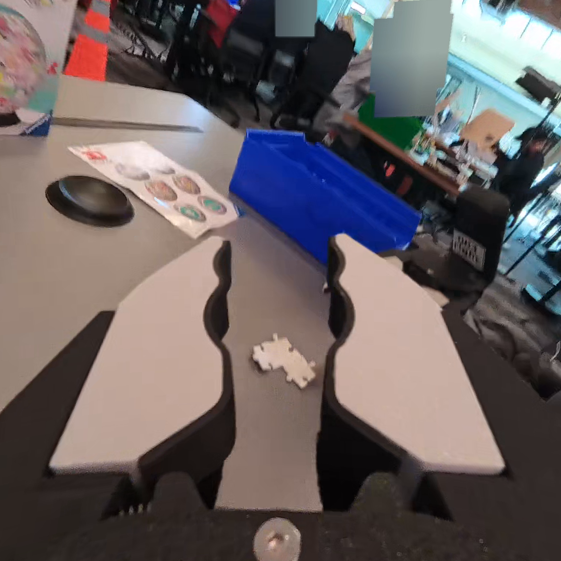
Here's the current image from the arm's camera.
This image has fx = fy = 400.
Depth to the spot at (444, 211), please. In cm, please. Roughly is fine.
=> 352 cm
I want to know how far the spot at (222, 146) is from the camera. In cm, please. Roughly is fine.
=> 80 cm
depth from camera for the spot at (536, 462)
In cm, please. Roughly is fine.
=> 6 cm
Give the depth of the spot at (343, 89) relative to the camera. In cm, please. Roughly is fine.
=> 221 cm
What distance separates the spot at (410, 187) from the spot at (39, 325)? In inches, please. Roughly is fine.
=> 104 in
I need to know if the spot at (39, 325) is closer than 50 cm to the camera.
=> Yes
